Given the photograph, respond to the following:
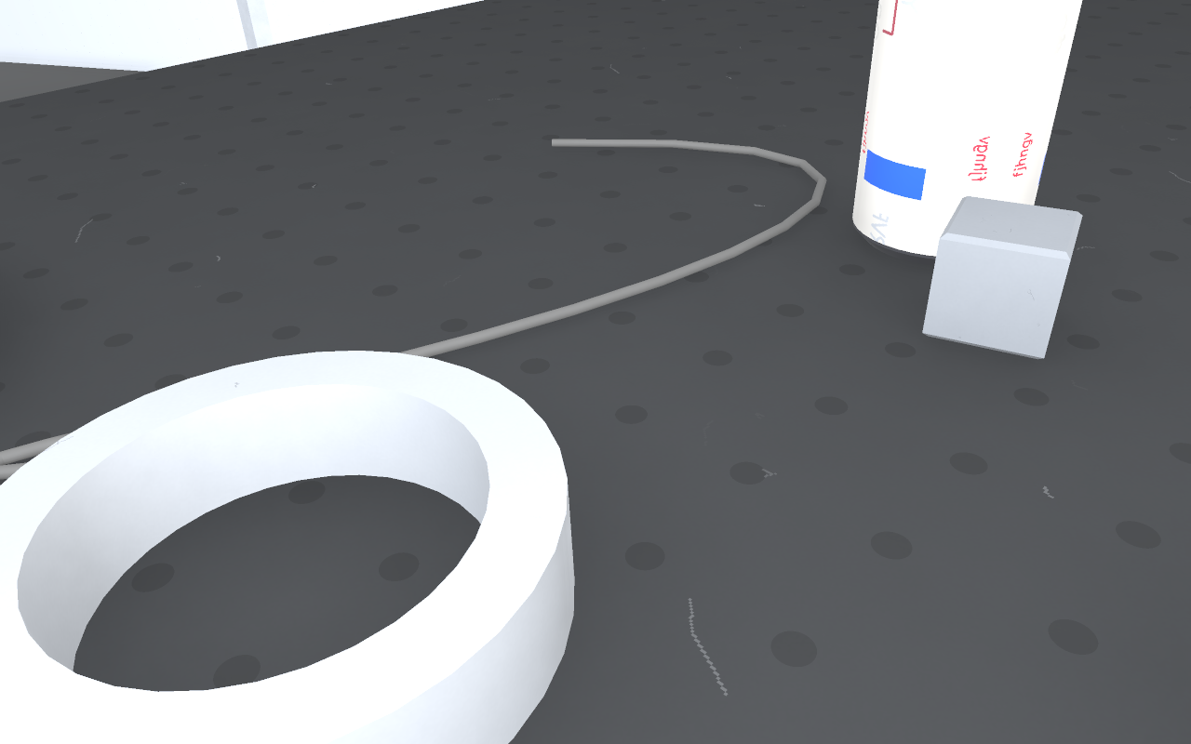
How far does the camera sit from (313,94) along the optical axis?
47.2 cm

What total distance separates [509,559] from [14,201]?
0.318 metres

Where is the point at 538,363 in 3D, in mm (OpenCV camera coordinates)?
(-15, -2, 235)

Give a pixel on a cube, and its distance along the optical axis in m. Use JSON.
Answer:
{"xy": [1000, 275], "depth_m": 0.220}

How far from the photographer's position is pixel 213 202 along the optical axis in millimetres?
343

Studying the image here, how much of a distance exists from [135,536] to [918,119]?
8.73 inches

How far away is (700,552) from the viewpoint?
17.3 centimetres

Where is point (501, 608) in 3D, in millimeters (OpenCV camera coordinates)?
(-14, 35, 131)

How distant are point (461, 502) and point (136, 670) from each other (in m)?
0.065

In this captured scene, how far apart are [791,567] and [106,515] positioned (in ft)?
0.424

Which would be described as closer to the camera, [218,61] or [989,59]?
[989,59]

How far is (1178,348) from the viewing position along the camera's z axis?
0.229 metres

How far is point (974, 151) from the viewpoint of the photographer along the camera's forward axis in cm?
24.9

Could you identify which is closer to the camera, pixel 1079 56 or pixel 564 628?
pixel 564 628

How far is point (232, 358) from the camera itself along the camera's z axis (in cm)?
24.3

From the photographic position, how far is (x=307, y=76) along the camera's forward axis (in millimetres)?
504

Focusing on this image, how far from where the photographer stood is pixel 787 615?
6.27 inches

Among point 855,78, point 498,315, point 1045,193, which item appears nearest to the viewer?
point 498,315
